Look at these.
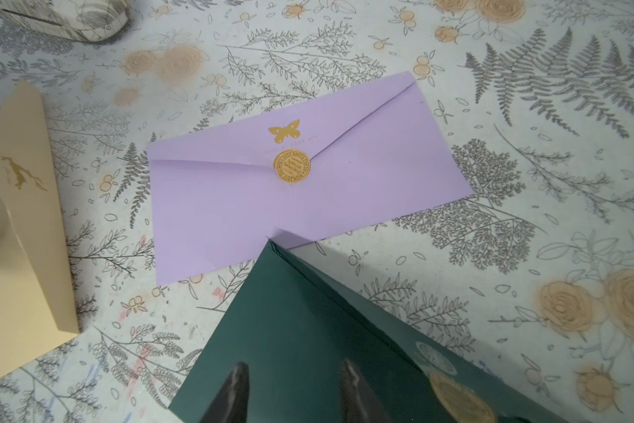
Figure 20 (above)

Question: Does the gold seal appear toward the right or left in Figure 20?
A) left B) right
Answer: B) right

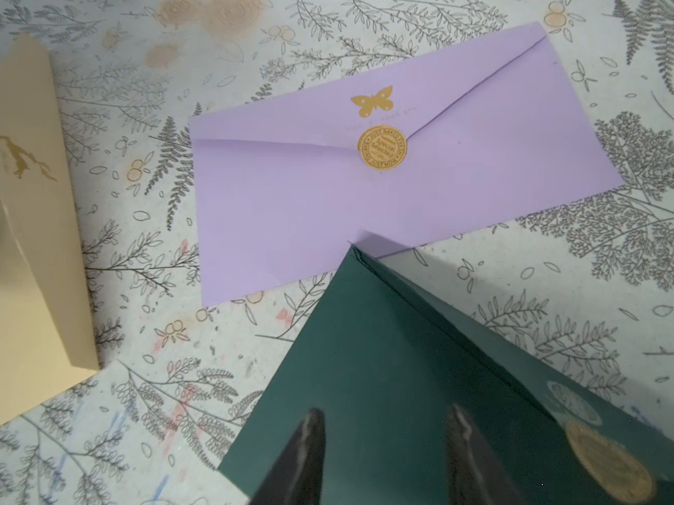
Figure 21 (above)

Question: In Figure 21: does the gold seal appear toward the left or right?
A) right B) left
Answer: A) right

